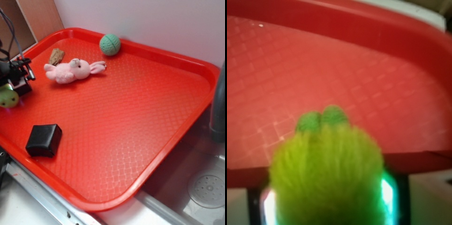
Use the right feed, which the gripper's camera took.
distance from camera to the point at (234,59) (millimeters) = 91
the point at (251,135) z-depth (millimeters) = 78
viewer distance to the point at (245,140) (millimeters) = 77
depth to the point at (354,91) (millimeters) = 92
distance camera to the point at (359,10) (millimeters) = 83
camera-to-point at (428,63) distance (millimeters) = 96
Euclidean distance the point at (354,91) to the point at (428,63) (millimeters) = 50
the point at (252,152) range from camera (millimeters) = 76
